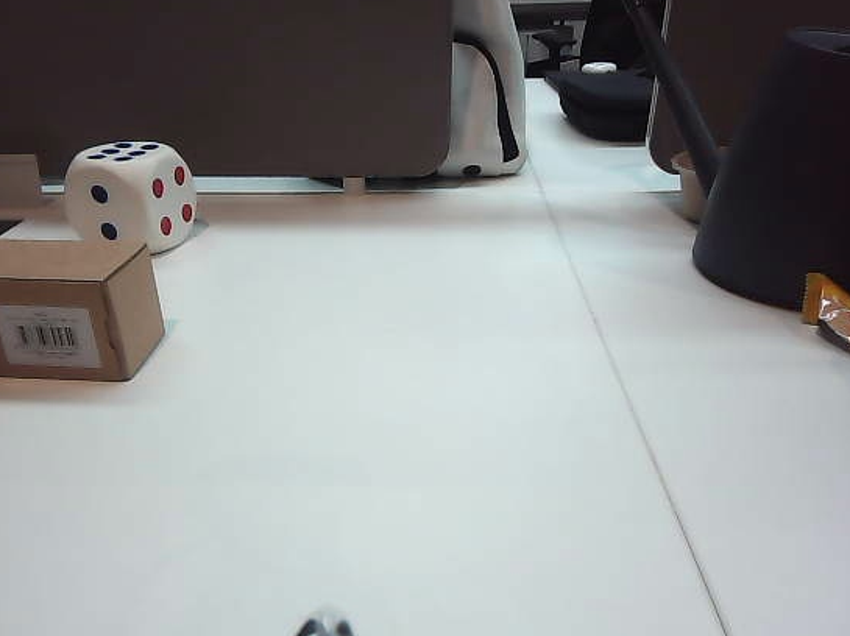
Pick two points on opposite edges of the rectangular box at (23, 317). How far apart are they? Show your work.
Real size ≈ 8.7 cm
Edges: (22, 376), (25, 242)
Size in pixels = sqrt((25 - 22)^2 + (376 - 242)^2) = 134 px
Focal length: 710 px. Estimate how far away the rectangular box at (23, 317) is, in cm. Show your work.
Distance from the camera = focal length * real size / size in pixels = 710 * 8.7 / 134 = 46.1 cm
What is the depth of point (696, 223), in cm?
66.3
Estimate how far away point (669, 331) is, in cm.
48.0
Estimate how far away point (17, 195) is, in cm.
73.5
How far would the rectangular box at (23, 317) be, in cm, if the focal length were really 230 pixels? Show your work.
Distance from the camera = focal length * real size / size in pixels = 230 * 8.7 / 134 = 14.9 cm
